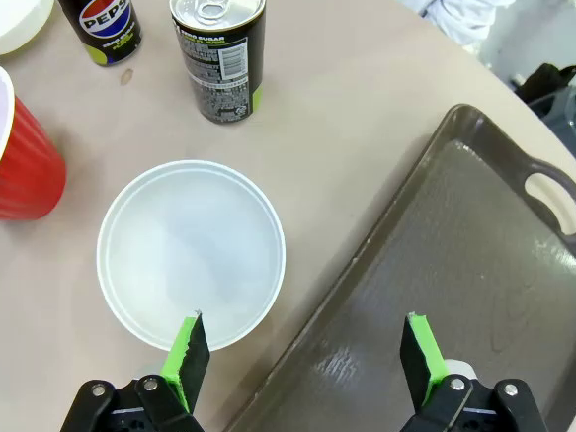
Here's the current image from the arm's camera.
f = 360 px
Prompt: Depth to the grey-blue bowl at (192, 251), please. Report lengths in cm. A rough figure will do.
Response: 25 cm

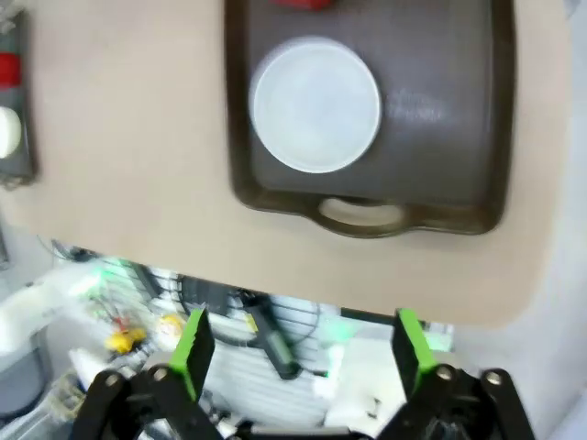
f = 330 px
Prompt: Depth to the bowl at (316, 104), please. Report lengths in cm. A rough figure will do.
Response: 32 cm

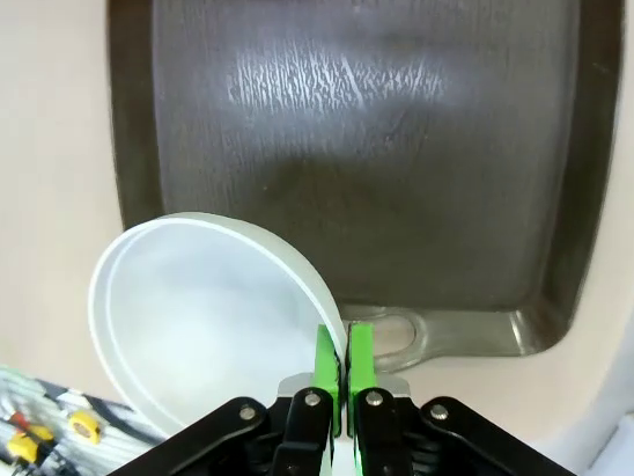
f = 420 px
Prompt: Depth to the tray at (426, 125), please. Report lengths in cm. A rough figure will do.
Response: 22 cm

